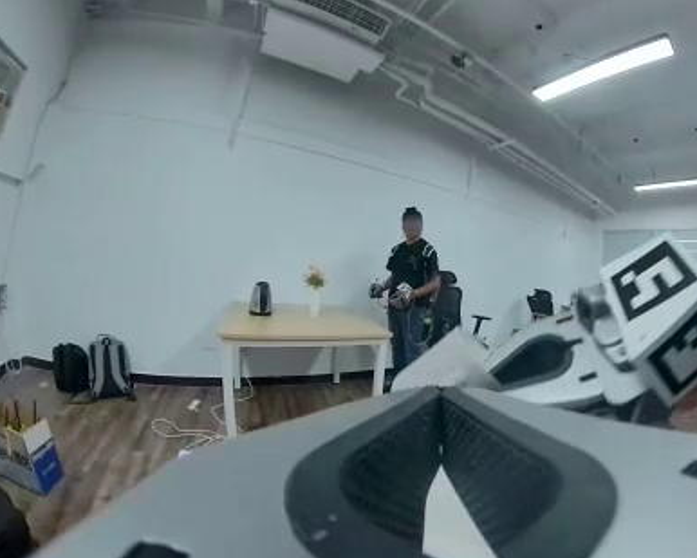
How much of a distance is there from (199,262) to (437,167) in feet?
8.39

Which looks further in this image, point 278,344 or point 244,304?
point 244,304

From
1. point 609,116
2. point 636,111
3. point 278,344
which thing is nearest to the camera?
point 278,344

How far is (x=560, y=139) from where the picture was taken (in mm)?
3154

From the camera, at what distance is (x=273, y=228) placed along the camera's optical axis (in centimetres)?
238.7

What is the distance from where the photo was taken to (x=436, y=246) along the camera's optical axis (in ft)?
9.53

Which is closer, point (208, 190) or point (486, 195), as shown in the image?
point (208, 190)

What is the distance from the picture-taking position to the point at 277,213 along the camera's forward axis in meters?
2.39

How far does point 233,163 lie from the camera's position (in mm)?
2221

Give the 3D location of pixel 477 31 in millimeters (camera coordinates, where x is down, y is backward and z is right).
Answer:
(-2499, -1888, 1116)

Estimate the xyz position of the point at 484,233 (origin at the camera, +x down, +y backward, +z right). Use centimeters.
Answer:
(-57.2, -312.6, 170.7)

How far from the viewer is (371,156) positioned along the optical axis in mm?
2587

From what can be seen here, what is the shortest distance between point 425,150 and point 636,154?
4087 millimetres

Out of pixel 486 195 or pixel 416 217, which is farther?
pixel 486 195

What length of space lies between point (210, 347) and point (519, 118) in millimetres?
4482

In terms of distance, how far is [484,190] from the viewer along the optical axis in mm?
3071

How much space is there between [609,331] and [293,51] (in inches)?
106.64

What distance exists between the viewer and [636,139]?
2391mm

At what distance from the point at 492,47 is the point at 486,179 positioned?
161.9 centimetres

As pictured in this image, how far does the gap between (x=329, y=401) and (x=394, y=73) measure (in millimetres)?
2875

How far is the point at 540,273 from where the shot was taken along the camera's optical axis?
3582mm

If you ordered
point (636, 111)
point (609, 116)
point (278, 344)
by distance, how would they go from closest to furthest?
point (278, 344)
point (636, 111)
point (609, 116)

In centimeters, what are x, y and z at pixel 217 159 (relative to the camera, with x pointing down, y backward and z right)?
(-95.1, -217.6, -112.8)
